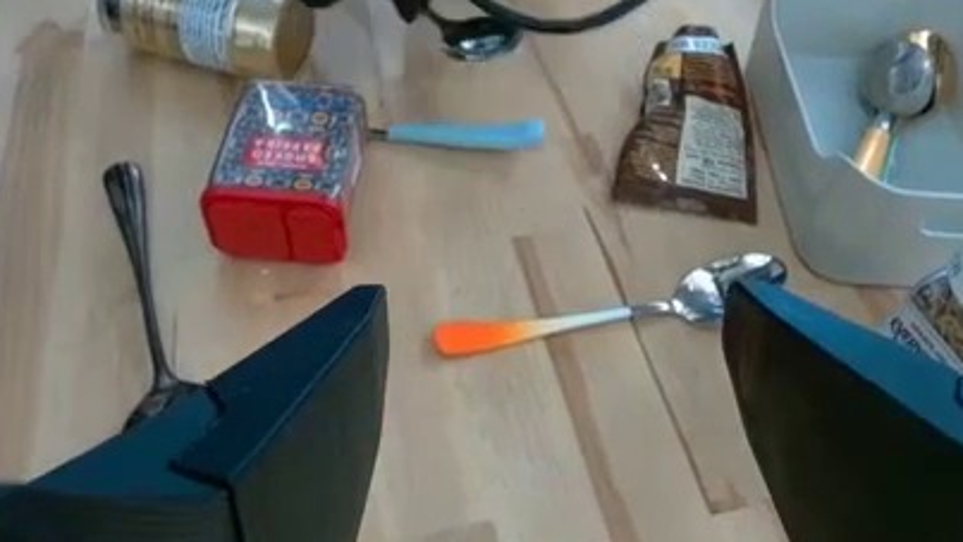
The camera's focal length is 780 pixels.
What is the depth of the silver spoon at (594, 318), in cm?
36.9
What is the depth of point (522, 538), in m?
0.307
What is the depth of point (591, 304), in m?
0.380
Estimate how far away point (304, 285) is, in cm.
37.6
